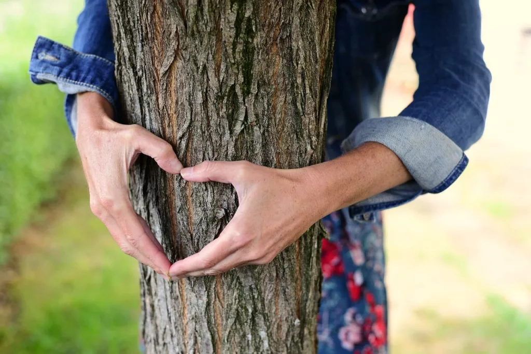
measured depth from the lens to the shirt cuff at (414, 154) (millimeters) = 748
